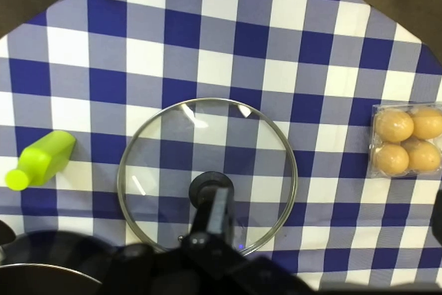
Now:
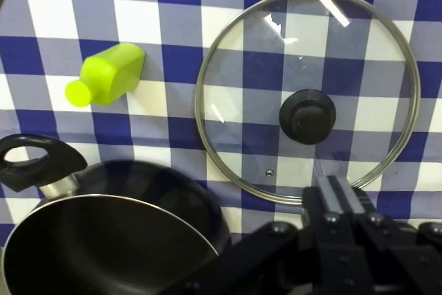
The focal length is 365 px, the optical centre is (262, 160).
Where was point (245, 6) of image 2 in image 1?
[162, 106]
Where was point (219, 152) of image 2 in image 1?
[137, 221]
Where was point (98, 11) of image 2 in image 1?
[36, 105]
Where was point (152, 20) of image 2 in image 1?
[84, 113]
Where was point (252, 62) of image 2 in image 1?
[167, 148]
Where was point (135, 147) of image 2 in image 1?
[60, 218]
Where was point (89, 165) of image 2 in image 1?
[16, 237]
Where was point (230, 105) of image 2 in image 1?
[149, 180]
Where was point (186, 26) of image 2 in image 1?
[113, 119]
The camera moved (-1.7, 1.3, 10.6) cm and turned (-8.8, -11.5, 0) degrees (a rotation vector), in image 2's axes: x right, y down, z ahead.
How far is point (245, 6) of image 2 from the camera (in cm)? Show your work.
Match in image 1: (162, 106)
Lens distortion: small
Without the rotation = (162, 106) rotated by (8.8, 11.5, 0) degrees = (236, 50)
Parallax in y = 50 − 6 = 44 px
Pixels from centre = 50 − 160 = -110 px
Depth = (focal length × move down − pixels from centre × move ahead) ÷ parallax = (365 × 1.3 − (-110) × 10.6) ÷ 44 = (474.5 − (-1166)) ÷ 44 = 1640.5 ÷ 44 = 37.3 cm
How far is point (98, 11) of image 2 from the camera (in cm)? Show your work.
Match in image 1: (36, 105)
Lens distortion: small
Without the rotation = (36, 105) rotated by (8.8, 11.5, 0) degrees = (122, 54)
Parallax in y = 54 − 11 = 43 px
Pixels from centre = 54 − 160 = -106 px
Depth = (focal length × move down − pixels from centre × move ahead) ÷ parallax = (365 × 1.3 − (-106) × 10.6) ÷ 43 = (474.5 − (-1123.6)) ÷ 43 = 1598.1 ÷ 43 = 37.2 cm
